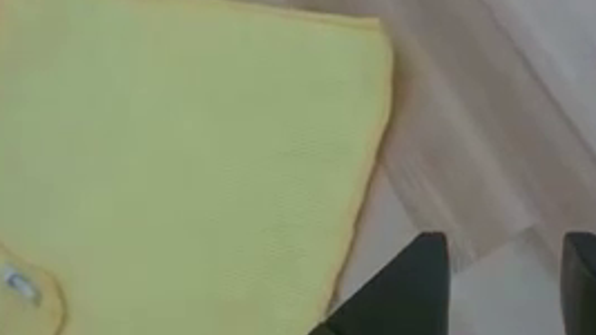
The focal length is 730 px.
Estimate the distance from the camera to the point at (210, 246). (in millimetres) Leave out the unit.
355
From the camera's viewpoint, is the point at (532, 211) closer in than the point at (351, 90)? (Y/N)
Y
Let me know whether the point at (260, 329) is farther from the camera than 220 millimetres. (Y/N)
Y
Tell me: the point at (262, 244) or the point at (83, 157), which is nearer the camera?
point at (262, 244)
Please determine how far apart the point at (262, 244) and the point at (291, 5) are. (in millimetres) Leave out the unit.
120
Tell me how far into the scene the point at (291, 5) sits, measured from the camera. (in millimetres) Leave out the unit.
368
